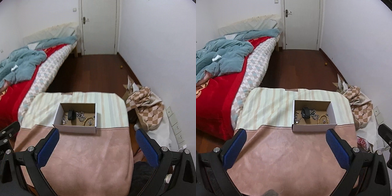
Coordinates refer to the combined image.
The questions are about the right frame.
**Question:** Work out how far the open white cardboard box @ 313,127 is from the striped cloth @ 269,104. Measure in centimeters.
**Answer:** around 24.8 cm

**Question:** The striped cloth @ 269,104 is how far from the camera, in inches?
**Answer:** around 18.9 in

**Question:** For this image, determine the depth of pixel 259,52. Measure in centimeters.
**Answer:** around 89.4 cm

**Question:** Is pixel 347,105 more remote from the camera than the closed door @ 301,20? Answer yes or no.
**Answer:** no

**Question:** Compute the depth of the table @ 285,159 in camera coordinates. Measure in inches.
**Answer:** around 12.4 in

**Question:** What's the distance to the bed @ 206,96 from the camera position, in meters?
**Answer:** around 0.419 m

